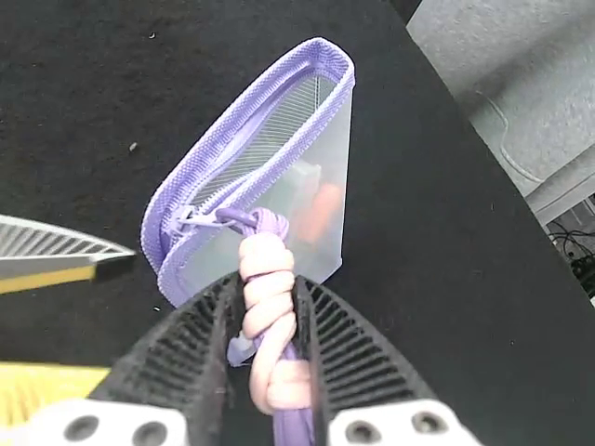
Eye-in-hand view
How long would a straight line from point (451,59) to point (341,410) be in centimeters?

That's roughly 58 cm.

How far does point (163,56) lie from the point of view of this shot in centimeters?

I'd estimate 31 cm.

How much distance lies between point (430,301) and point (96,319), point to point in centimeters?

Best guess: 24 cm.

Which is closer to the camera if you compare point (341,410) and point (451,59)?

Point (341,410).

